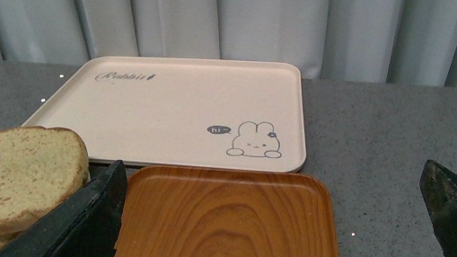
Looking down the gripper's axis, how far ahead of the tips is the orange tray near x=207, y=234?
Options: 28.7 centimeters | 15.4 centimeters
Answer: 15.4 centimeters
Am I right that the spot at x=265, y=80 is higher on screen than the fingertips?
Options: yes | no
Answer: yes
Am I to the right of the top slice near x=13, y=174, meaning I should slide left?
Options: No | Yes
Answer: Yes
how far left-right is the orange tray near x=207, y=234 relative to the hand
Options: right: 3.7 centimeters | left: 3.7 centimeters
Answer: left: 3.7 centimeters
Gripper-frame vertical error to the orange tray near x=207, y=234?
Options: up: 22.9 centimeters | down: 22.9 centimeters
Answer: down: 22.9 centimeters
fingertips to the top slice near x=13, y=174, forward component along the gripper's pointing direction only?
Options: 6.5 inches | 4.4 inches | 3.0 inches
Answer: 6.5 inches
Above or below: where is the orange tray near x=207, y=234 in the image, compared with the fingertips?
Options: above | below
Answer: below
